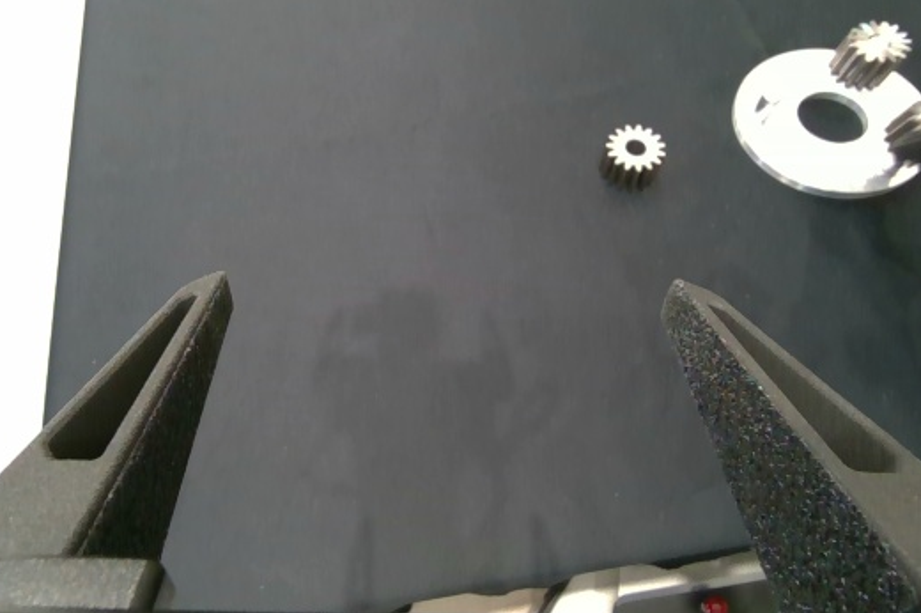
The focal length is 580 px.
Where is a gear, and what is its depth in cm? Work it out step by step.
Location: (634, 149)
Opposite edges: (623, 187), (642, 128)
Size in the image = √((642 − 623)² + (187 − 128)²) = 62 px
Physical size ≈ 4.5 cm
Depth = focal length × physical size / size in the image = 580 × 4.5 / 62 = 42.1 cm
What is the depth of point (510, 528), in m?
0.352
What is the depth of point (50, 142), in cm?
50.4
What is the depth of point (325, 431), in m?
0.385
